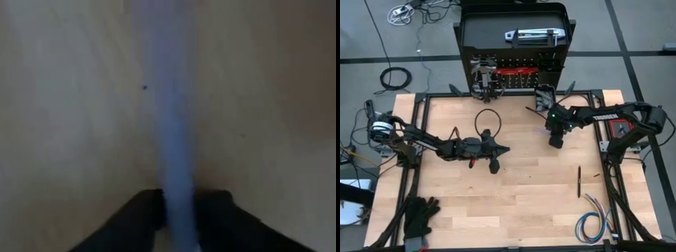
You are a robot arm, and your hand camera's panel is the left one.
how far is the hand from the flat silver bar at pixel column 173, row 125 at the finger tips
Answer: about 3.5 cm
